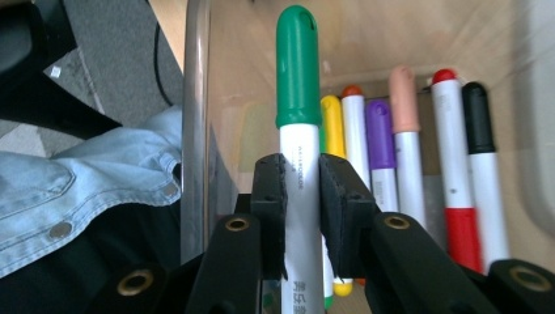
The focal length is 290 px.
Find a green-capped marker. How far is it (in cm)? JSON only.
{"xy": [299, 85], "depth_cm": 10.0}
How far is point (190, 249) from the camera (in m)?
0.08
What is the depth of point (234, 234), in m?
0.07
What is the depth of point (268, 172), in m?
0.09
